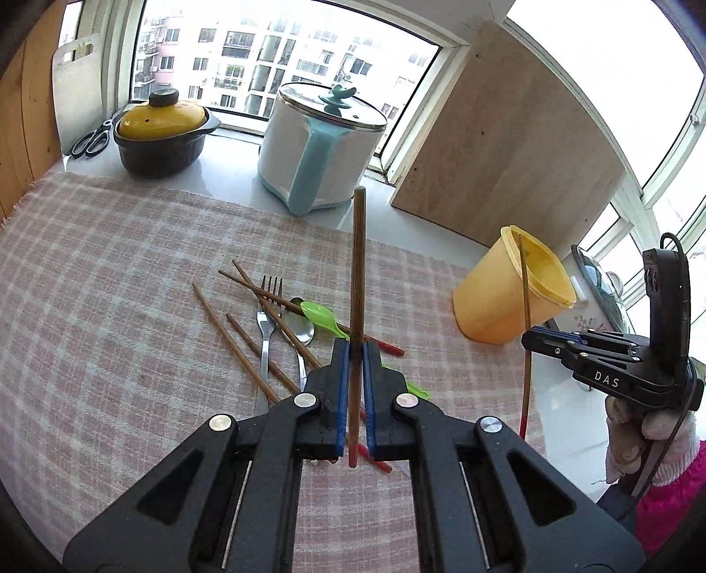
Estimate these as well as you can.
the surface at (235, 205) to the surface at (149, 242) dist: 0.13 meters
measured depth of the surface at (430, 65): 0.38 meters
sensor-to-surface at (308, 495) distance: 0.17 meters
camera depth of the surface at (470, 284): 0.36 meters
